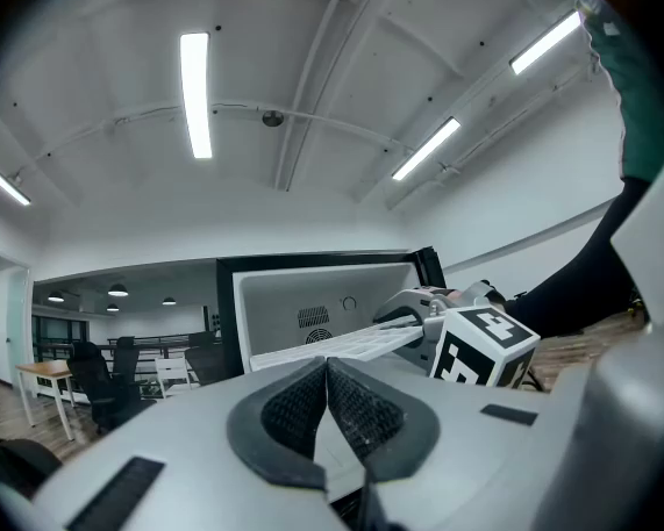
the surface at x=348, y=178 range from camera: 3.16 meters
the surface at x=259, y=258 range from camera: 0.23 meters
the surface at x=354, y=128 range from camera: 1.84 meters
the surface at x=247, y=287 range from camera: 0.25 meters
the surface at x=418, y=183 range from camera: 3.20 meters
the surface at x=231, y=265 range from camera: 0.21 meters
dist the surface at x=354, y=128 to the surface at x=348, y=178: 1.32 meters
